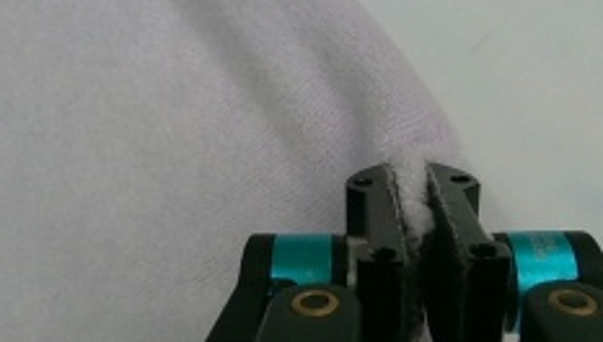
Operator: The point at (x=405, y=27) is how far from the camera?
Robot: 17.6 centimetres
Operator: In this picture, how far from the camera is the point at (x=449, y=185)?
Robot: 10.4 centimetres
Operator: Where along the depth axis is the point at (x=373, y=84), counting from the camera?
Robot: 14.7 centimetres
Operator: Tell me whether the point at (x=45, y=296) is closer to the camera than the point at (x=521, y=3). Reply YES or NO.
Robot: YES
